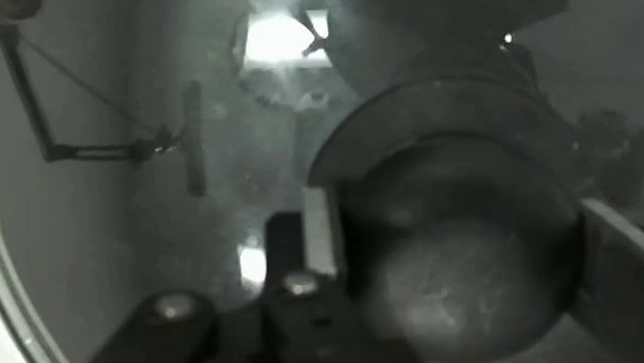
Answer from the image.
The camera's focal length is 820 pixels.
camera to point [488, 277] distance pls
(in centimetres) about 15.5 centimetres
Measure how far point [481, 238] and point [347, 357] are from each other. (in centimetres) about 6.0 centimetres
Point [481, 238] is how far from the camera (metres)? about 0.155 metres
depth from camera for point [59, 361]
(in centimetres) about 23.4 centimetres
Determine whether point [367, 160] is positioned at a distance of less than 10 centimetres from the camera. no
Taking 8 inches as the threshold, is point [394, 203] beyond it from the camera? no
